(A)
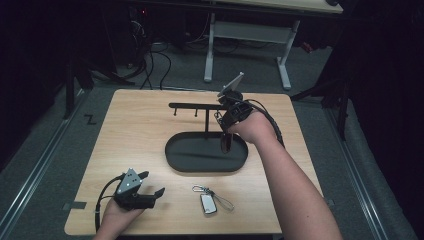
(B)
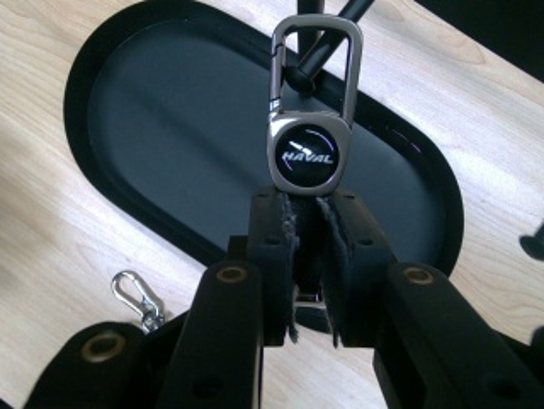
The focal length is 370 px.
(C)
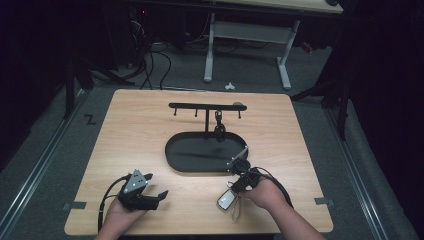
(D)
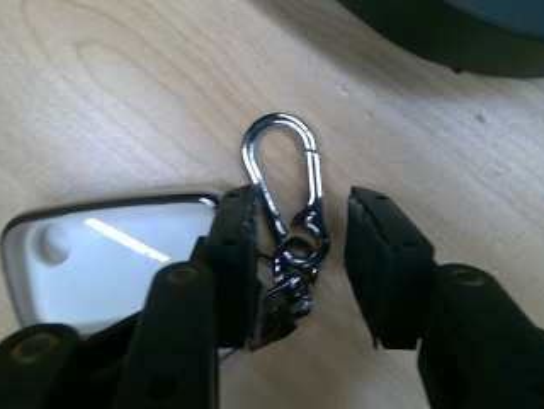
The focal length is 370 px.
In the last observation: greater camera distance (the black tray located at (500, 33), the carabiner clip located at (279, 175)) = carabiner clip
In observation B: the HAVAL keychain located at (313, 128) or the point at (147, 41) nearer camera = HAVAL keychain located at (313, 128)
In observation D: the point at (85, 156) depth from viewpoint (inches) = 4.6
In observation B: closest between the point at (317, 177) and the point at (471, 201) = point at (317, 177)
